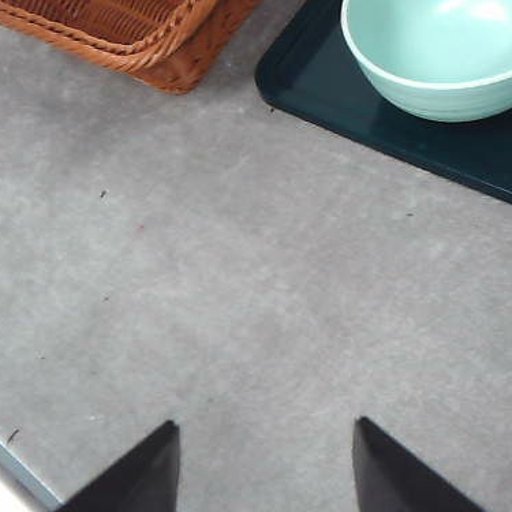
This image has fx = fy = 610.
1. Lateral shift needed to align the end effector with the bowl @ (453, 41)?
right: 4.3 in
2. Along the gripper's forward direction, how far do the fingertips have left to the bowl @ (453, 41)?
11.1 in
